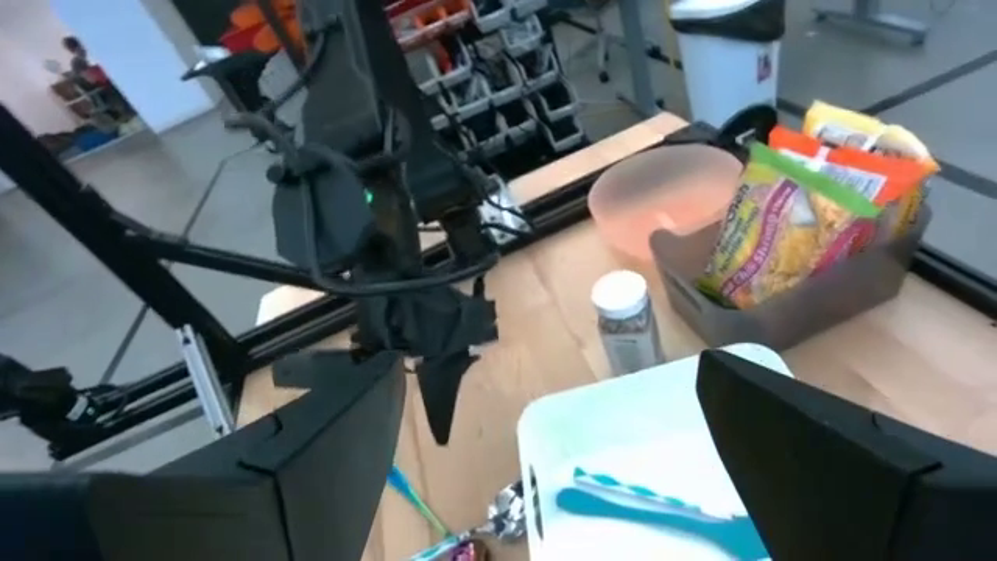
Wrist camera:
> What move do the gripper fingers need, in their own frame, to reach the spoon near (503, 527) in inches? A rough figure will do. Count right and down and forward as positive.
[+0, +11, +8]
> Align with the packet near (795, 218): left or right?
right
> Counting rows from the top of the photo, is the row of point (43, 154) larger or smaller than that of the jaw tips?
smaller
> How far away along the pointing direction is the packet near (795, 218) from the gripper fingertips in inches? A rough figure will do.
12
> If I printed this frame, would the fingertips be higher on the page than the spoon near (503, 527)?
yes
